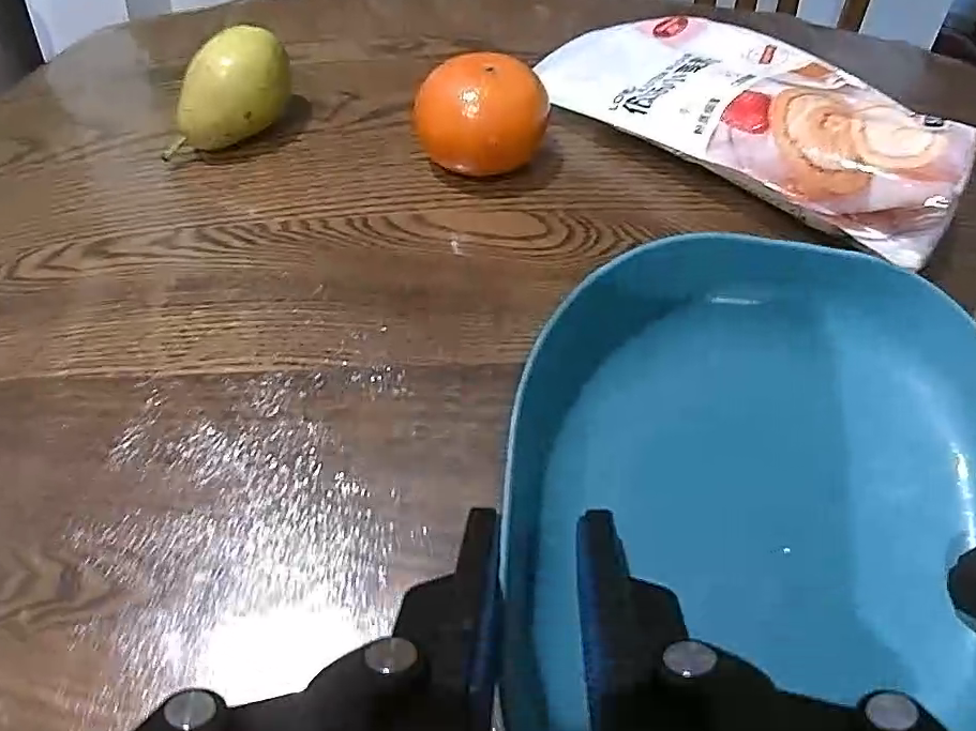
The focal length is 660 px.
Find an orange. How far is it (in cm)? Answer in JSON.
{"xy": [480, 113], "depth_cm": 26.0}
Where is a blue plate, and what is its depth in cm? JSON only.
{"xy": [771, 478], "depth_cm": 14.0}
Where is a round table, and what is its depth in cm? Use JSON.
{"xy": [140, 351], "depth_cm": 22.3}
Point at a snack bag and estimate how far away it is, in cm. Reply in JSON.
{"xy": [771, 126], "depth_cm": 27.6}
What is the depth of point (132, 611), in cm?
16.8
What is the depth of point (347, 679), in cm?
7.3
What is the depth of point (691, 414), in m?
0.14
